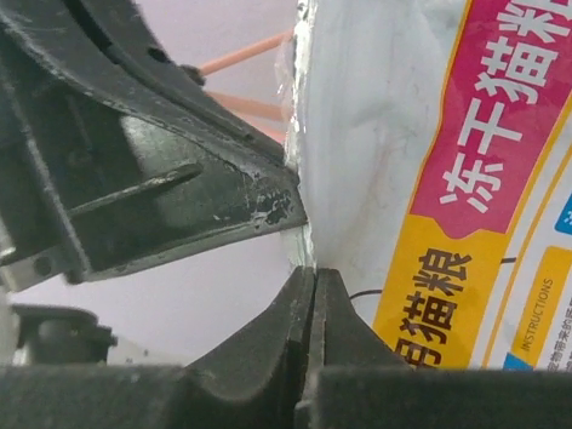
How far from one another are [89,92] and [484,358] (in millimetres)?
153

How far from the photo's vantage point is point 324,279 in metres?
0.128

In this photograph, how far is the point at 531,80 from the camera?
13.9cm

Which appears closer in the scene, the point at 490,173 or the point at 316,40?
the point at 316,40

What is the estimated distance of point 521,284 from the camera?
167mm

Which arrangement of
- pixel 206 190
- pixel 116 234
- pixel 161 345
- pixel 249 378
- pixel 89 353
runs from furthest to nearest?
pixel 161 345
pixel 89 353
pixel 116 234
pixel 206 190
pixel 249 378

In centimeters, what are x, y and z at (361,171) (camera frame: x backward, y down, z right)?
(-15.4, -1.3, 2.3)

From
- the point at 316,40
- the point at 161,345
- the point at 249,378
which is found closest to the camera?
the point at 249,378

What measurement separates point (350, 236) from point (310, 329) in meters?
0.069

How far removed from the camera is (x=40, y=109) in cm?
17.0

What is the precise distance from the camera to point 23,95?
0.169 meters

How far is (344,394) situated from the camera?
0.032 m

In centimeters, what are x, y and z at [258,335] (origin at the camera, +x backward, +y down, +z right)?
(-9.4, 2.1, -0.5)

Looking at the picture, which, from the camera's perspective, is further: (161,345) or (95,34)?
(161,345)

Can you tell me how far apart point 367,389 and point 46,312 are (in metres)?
0.554

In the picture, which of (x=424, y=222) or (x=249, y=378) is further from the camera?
(x=424, y=222)

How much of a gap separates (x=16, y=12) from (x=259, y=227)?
0.098 meters

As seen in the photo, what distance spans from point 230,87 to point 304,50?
0.718 m

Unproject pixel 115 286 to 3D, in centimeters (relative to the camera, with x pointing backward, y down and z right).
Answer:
(-92.4, 12.2, -28.6)

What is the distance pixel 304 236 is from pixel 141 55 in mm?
84

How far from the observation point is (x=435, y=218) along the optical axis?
0.163 metres

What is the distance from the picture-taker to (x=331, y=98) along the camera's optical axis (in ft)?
0.459

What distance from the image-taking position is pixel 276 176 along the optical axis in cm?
14.1
